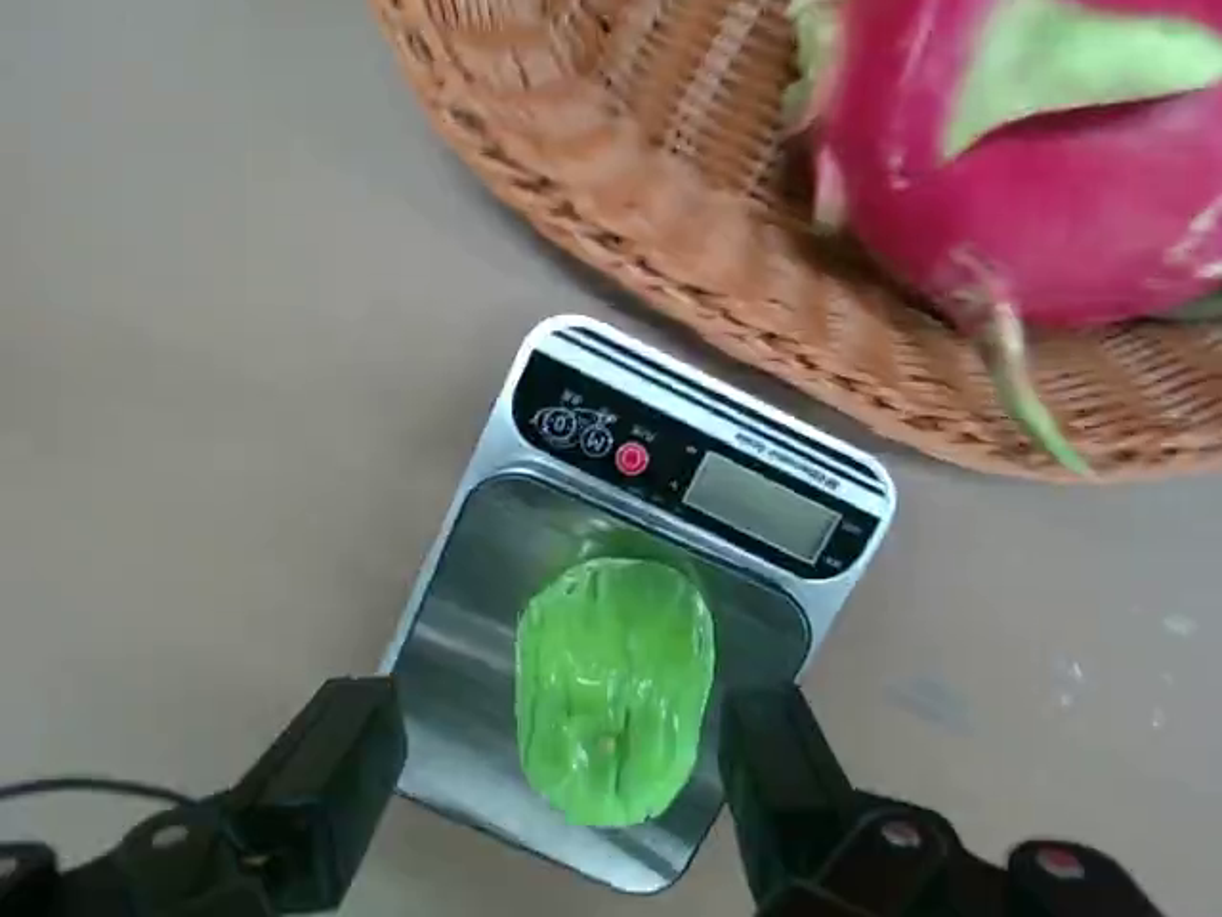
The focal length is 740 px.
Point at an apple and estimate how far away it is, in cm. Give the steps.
Position in the image: (615, 690)
Endpoints: (614, 558), (614, 828)
Apparent size = 828 - 558 = 270 px
True size ≈ 7.8 cm
Depth = focal length × true size / apparent size = 740 × 7.8 / 270 = 21.4 cm
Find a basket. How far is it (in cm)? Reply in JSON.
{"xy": [631, 213], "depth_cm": 21.4}
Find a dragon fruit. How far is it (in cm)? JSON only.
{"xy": [1032, 155], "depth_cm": 15.1}
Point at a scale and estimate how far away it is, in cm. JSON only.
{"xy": [575, 409], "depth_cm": 26.5}
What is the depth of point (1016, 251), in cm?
16.6
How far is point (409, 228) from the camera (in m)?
0.272
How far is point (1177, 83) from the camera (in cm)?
12.9
